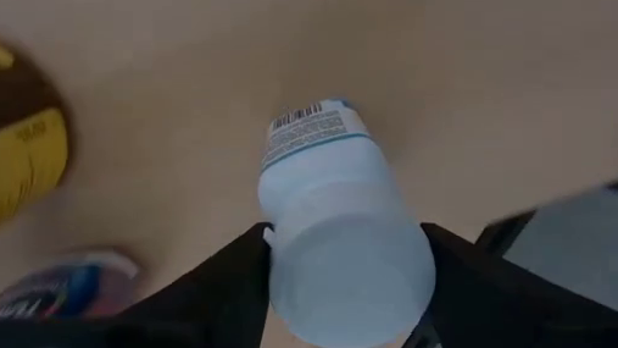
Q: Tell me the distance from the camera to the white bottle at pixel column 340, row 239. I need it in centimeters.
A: around 8.3 centimeters
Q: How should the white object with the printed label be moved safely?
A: Keep a steady, gentle grip on its sides so it neither slips nor gets squashed.
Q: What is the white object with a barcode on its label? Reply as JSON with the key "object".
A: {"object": "bottle"}
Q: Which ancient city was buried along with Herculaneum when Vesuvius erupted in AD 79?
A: Pompeii
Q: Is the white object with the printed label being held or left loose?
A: Held in the gripper
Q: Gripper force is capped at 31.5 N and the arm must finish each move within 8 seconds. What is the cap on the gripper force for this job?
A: The gripper force is capped at 31.5 N.
